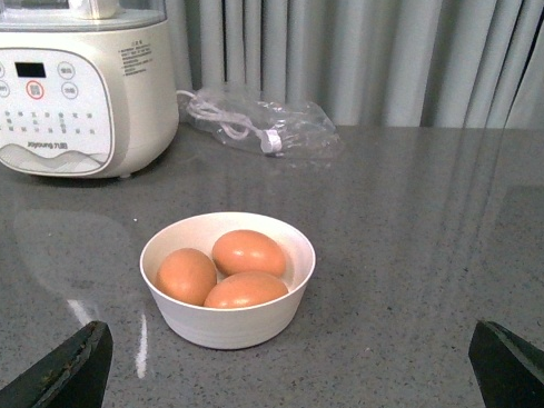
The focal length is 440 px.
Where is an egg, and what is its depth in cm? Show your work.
Pixel: (241, 250)
Endpoints: (213, 251), (283, 253)
Size in pixels = sqrt((283 - 213)**2 + (253 - 251)**2) = 70 px
Real size ~ 5.2 cm
Distance = focal length * real size / size in pixels = 440 * 5.2 / 70 = 32.7 cm
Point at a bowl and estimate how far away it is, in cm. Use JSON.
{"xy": [249, 326], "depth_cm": 26.7}
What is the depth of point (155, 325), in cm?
31.0
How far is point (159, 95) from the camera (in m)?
0.505
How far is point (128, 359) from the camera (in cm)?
28.2
